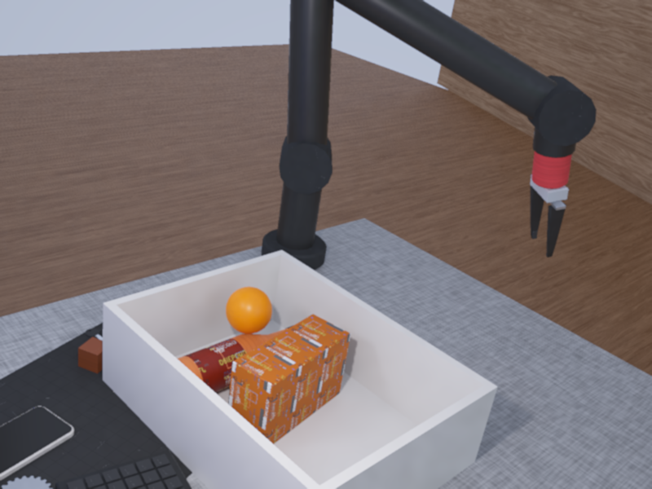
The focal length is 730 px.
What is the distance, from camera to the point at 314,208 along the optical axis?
1.293m

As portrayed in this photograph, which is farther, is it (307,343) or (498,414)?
(498,414)

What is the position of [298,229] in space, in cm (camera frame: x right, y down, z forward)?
(-4.9, -2.7, 130.0)

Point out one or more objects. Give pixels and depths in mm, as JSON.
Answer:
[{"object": "cube", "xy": [91, 355], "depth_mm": 974}, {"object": "box", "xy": [289, 376], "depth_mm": 873}]

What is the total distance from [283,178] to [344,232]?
0.291 meters

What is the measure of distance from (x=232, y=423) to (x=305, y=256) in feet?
1.867

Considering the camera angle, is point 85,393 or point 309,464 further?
point 85,393

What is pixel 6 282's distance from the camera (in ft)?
8.158

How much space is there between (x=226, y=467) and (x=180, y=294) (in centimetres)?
28.1

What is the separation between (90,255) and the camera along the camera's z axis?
2.730 metres

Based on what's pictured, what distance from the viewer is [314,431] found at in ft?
3.075

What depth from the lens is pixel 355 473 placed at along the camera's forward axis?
716 millimetres

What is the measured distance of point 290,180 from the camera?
1.242 metres

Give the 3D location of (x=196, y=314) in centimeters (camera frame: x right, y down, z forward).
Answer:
(-18.3, 10.0, 103.2)

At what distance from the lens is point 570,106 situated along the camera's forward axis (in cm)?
114.4

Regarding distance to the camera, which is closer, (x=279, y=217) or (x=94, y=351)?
(x=94, y=351)

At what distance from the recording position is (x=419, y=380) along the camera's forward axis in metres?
0.956

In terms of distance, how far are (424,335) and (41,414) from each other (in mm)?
590
